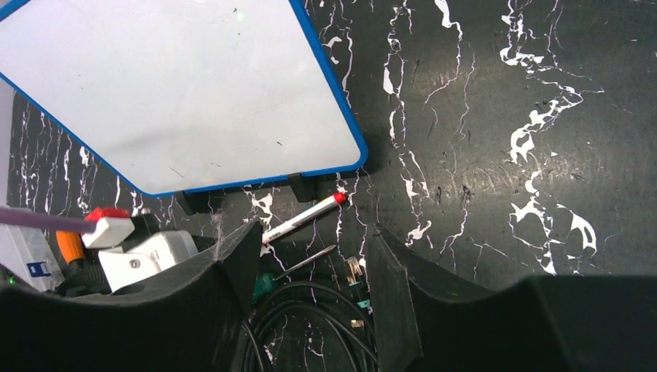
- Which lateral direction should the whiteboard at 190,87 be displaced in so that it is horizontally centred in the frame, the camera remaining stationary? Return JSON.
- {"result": "right"}
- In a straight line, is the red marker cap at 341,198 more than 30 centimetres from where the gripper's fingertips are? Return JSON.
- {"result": false}
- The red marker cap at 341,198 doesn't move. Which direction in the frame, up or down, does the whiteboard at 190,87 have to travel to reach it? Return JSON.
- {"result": "down"}
